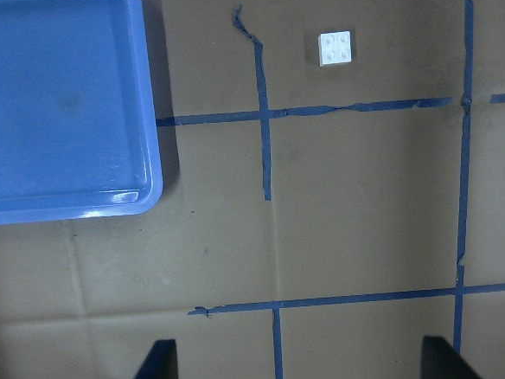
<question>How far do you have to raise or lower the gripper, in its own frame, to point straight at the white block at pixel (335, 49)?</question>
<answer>up by 19.0 centimetres</answer>
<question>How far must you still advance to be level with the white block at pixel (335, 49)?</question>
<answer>about 29.5 centimetres</answer>
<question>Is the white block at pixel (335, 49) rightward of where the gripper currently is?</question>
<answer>yes</answer>
